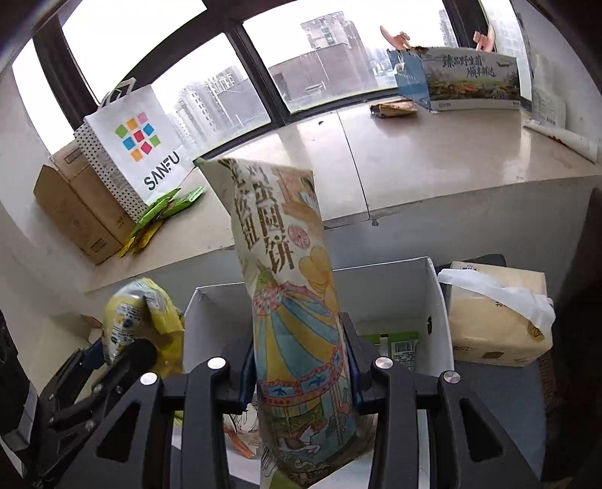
In terms of depth, which comes first from the camera: the green packet near (399, 344) or the tall biscuit bag near (294, 301)?
The nearer one is the tall biscuit bag.
I need to know which of the white box near (438, 301) and the surface at (147, 201) is farther from the camera.
The surface at (147, 201) is further.
I'd like the distance from the camera to the surface at (198, 354). Give it in inches.
The depth is 10.7 inches.
So how far away from us is the surface at (117, 152) in this picture (inches)?
It's about 17.9 inches away.
How far into the scene is the surface at (387, 240), counting from the camera (inches)?
About 10.5 inches from the camera.
Estimate depth: the surface at (358, 351). Give it in inches.
The surface at (358, 351) sits about 3.5 inches away.
Compute the depth of the surface at (471, 171) in camera coordinates. Give it in inches.
It's roughly 8.7 inches from the lens.
So how far away from us is the surface at (465, 145) in this picture (inches)?
Close to 10.2 inches.
